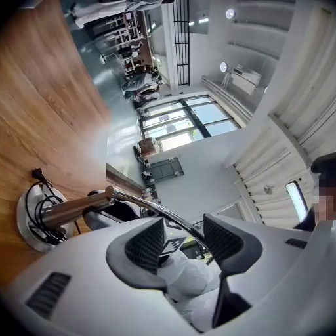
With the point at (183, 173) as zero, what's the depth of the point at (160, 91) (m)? about 2.31 m
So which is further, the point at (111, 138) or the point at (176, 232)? the point at (111, 138)
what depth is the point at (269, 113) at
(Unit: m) about 0.94 m
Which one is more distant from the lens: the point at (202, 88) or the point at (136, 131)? the point at (202, 88)
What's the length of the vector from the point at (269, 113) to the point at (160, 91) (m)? about 6.19 m
